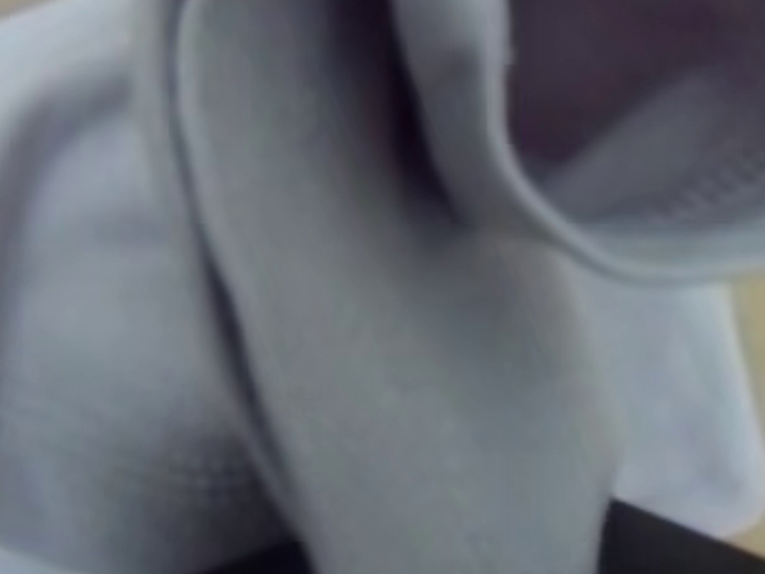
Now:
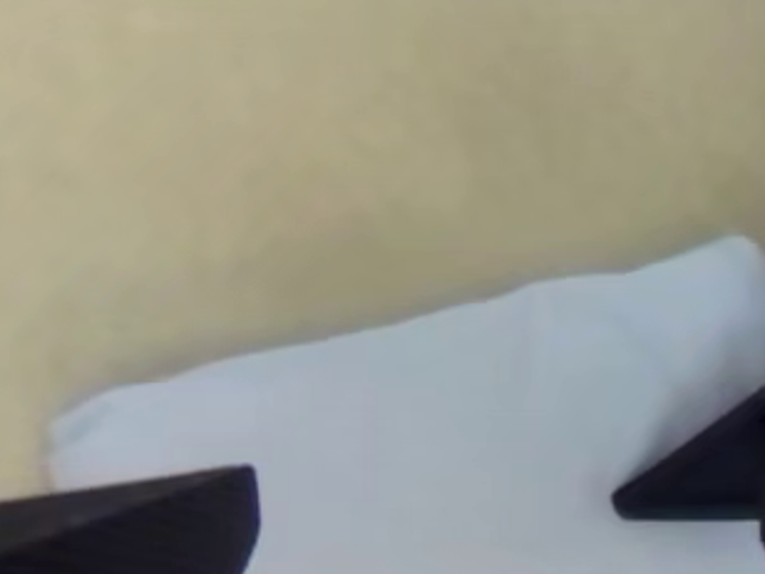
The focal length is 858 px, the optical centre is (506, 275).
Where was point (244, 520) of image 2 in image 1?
on the gripper
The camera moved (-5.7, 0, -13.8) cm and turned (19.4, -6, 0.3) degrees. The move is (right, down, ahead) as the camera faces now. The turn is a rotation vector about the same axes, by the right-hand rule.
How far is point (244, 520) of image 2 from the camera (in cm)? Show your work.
Match in image 1: it moves with the camera, so can't triangulate
Estimated depth ≈ 10.0 cm
